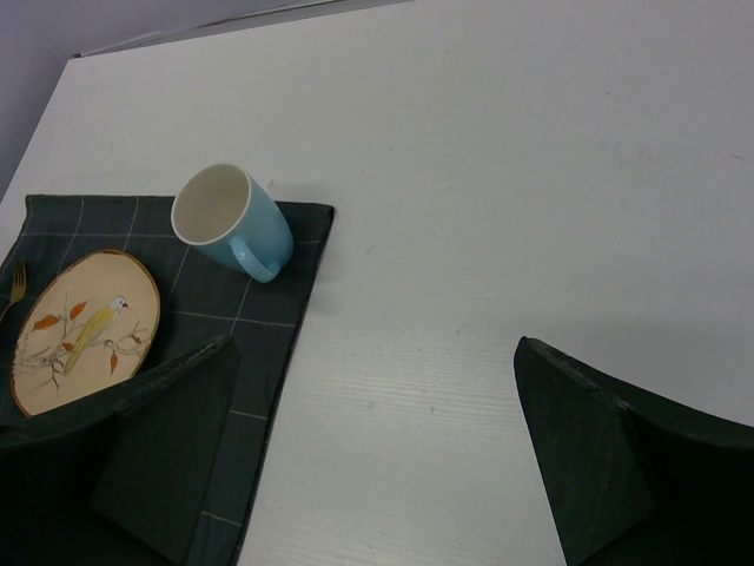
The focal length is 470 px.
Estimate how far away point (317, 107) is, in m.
0.54
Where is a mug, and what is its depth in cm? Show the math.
Location: (224, 215)
Opposite edges: (183, 188), (291, 252)
Size in the image = √((291 − 183)² + (252 − 188)²) = 126 px
Actual size ≈ 11.4 cm
Distance = focal length × actual size ÷ size in the image = 470 × 11.4 ÷ 126 = 42.5 cm
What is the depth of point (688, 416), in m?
0.08
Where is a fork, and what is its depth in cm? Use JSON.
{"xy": [19, 270], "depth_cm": 60.1}
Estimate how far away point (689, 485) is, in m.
0.06
